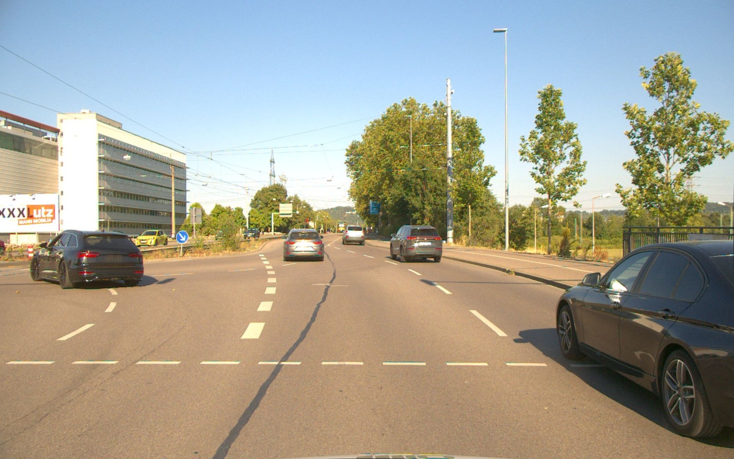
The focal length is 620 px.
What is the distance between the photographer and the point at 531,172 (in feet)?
106

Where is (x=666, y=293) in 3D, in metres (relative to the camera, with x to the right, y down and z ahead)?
(2.47, 0.54, 5.20)

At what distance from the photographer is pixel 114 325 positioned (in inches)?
393

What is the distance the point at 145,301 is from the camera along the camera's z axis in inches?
521

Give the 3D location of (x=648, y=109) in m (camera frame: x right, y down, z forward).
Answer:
(9.53, -3.84, 21.35)

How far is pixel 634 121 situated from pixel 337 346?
1721cm

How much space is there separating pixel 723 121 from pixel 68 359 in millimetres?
20663

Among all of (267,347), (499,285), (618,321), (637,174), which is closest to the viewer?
(618,321)

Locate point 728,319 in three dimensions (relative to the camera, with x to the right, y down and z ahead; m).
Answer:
(2.48, 0.62, 4.32)

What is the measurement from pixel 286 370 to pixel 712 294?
4265 millimetres

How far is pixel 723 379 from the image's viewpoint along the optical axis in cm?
431

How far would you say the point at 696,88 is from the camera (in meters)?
21.4

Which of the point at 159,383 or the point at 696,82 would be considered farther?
the point at 696,82

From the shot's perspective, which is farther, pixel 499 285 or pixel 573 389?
pixel 499 285

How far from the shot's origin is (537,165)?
3238 cm

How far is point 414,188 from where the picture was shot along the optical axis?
60.0 meters

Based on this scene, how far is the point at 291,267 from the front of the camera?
24.3 meters

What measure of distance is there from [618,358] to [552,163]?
2738 centimetres

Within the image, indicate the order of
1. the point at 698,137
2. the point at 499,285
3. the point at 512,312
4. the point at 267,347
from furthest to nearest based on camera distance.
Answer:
the point at 698,137 > the point at 499,285 > the point at 512,312 > the point at 267,347

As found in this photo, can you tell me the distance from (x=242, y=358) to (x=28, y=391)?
2.29 m

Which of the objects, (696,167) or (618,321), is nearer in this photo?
(618,321)

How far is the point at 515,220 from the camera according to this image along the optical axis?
38052mm

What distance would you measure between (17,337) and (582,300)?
775 centimetres
